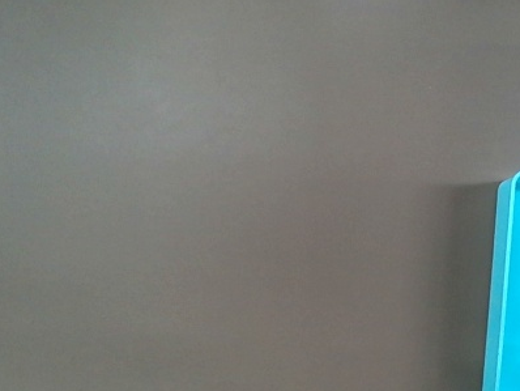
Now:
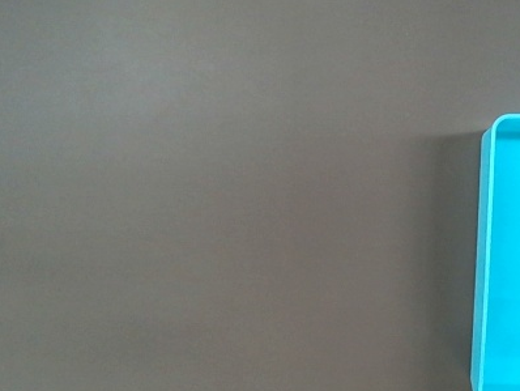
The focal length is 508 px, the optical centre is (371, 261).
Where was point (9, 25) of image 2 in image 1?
[53, 63]
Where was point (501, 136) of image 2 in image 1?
[519, 188]
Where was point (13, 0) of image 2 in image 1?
[60, 40]
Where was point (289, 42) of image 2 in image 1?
[318, 90]
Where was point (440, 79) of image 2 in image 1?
[461, 130]
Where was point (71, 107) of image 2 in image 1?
[104, 141]
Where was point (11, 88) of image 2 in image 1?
[48, 121]
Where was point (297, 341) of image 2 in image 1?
[309, 378]
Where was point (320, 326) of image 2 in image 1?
[333, 364]
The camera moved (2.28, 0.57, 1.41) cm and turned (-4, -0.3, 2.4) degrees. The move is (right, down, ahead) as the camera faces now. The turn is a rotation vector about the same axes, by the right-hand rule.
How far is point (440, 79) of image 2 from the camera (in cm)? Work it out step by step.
Match in image 1: (461, 130)
Lens distortion: small
Without the rotation = (461, 130) rotated by (4, 0.3, -2.4) degrees = (459, 87)
Disparity in x = 459 - 440 = 19 px
Pixels from centre = 459 - 371 = 88 px
Depth = (focal length * move right - pixels from centre * move ahead) / disparity = (508 * 2.28 - 88 * 1.41) / 19 = (1158.24 - 124.08) / 19 = 1034.16 / 19 = 54.4 cm
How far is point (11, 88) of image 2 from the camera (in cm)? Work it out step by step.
Match in image 1: (48, 121)
Lens distortion: too large to triangulate
Depth ~ 55.5 cm
